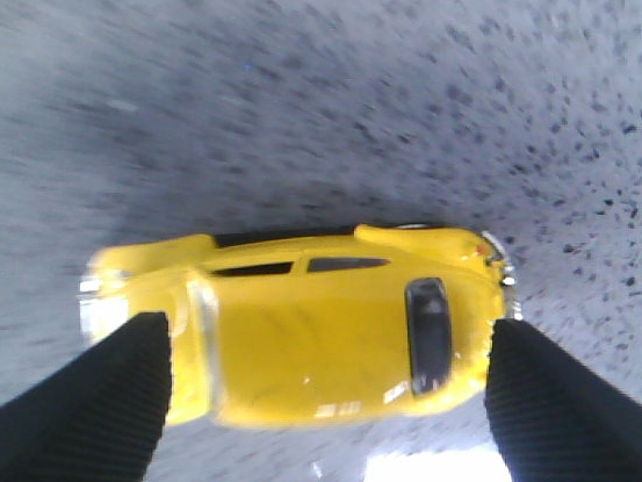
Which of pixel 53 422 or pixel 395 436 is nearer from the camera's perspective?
pixel 53 422

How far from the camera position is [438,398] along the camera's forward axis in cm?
12.9

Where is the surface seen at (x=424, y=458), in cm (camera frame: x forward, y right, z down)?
(16.9, 3.0, 6.3)

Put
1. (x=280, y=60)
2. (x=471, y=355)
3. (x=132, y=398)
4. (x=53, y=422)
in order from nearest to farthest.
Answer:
(x=53, y=422)
(x=132, y=398)
(x=471, y=355)
(x=280, y=60)

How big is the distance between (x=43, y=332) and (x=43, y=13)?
0.094 m

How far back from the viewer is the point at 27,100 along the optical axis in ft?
0.551

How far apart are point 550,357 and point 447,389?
3.6cm

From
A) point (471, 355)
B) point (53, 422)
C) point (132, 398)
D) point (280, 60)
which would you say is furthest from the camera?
point (280, 60)

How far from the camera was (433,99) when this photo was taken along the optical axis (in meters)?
0.154

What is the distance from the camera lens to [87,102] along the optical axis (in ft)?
0.544

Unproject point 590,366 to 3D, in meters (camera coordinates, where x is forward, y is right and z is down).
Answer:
(0.160, 0.075, 0.035)

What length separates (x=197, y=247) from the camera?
143 millimetres

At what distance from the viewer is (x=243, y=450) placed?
6.94 inches

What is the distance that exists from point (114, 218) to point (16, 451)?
0.110 metres

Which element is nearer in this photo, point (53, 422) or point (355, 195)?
point (53, 422)

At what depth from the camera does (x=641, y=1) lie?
0.472 feet

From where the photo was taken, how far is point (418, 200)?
0.159 meters

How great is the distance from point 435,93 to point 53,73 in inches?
4.29

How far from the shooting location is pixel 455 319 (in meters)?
0.128

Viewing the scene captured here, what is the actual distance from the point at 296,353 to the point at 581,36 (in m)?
0.109

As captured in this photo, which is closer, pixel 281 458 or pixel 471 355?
pixel 471 355

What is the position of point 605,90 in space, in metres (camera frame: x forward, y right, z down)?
(0.149, 0.075, -0.040)

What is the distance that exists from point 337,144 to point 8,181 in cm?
9.9
